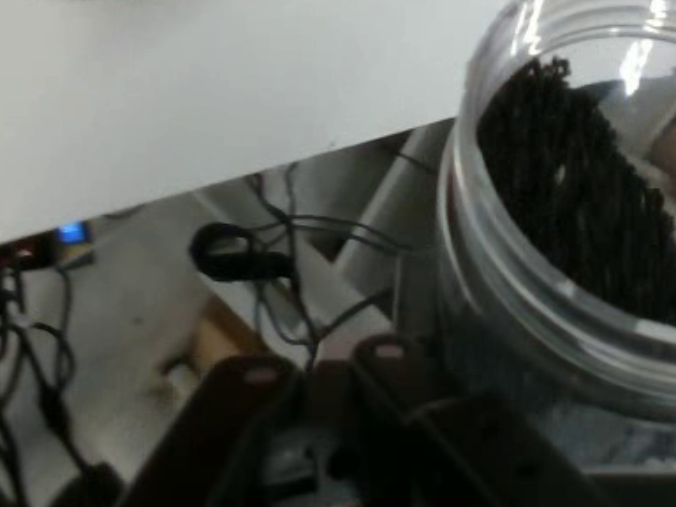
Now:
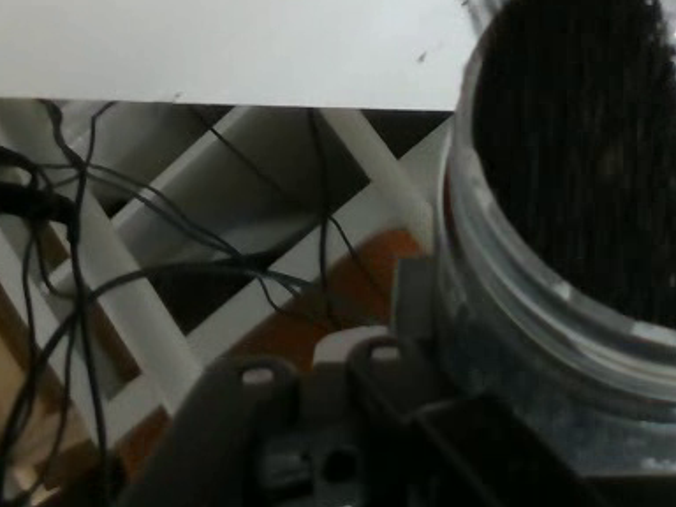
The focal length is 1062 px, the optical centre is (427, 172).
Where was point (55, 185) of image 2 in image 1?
[269, 244]
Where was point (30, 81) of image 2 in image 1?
[198, 170]
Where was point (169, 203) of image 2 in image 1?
[381, 235]
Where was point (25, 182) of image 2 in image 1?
[243, 248]
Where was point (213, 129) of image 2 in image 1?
[402, 154]
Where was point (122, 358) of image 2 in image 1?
hidden
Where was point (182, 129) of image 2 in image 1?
[377, 160]
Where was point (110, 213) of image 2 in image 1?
[330, 258]
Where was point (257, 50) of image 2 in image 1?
[390, 81]
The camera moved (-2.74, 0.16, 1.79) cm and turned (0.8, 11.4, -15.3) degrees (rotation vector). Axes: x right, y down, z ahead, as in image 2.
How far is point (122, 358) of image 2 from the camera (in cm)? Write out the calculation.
Match in image 1: hidden, so can't triangulate
Depth ≈ 146.9 cm
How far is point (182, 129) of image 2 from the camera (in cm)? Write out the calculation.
Match in image 1: (377, 160)
Lens distortion: small
With the camera's turn undone = (377, 160) rotated by (-0.8, -11.4, 15.3) degrees = (166, 133)
Parallax in x = 166 − 182 = -16 px
Pixels from centre = 166 − 427 = -261 px
Depth = (focal length × move right − pixels from centre × move ahead) ÷ parallax = (1062 × (-2.74) − (-261) × 1.79) ÷ (-16) = (-2909.88 − (-467.19)) ÷ (-16) = -2442.69 ÷ (-16) = 152.7 cm
